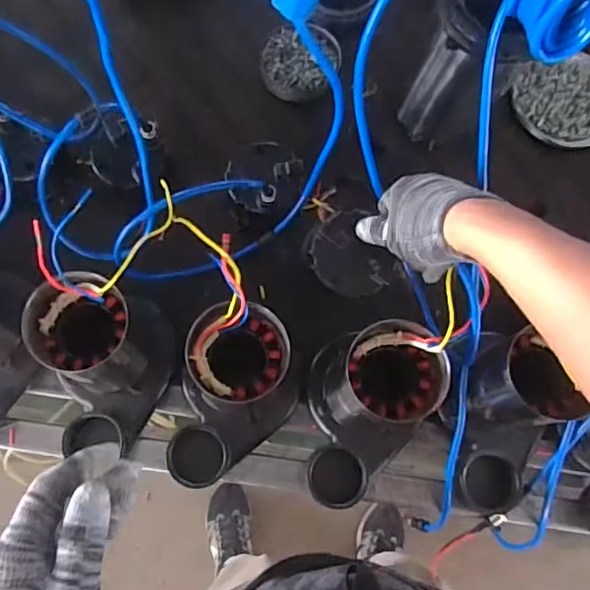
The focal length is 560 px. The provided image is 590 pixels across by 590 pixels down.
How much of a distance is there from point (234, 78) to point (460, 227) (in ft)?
1.493

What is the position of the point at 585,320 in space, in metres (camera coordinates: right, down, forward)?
(0.181, 0.017, 0.362)

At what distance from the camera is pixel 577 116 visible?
0.800 meters

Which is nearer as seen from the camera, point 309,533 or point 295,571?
point 295,571

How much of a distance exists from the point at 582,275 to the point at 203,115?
534mm

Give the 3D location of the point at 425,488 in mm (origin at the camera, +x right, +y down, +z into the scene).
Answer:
(148, 225, 643)

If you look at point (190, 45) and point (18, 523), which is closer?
point (18, 523)

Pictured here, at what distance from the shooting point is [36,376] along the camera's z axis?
627 millimetres

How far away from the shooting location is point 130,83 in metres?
0.749

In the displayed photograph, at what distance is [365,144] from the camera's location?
54.4cm

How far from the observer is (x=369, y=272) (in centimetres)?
58.3

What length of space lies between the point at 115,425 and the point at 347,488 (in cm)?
26.2

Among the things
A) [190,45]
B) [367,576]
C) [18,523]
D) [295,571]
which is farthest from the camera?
[190,45]

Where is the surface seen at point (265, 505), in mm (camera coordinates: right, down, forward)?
(-79, 526, 1356)

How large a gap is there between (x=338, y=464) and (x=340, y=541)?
2.827 feet

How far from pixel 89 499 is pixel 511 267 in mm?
321

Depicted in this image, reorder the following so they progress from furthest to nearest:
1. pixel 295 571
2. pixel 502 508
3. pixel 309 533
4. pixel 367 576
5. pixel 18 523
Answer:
1. pixel 309 533
2. pixel 502 508
3. pixel 295 571
4. pixel 367 576
5. pixel 18 523

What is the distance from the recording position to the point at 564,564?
1.286m

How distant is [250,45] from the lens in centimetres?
77.5

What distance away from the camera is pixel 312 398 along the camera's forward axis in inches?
24.80

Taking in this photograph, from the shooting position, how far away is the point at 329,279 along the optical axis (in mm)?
587

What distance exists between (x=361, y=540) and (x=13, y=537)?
1177 mm
